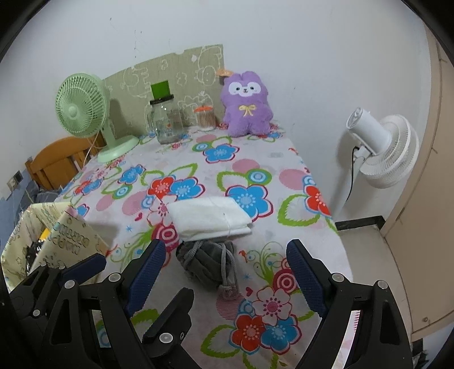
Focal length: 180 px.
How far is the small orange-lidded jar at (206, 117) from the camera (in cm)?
53.1
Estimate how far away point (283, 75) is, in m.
0.458
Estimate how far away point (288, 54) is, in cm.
40.4
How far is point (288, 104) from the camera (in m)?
0.526
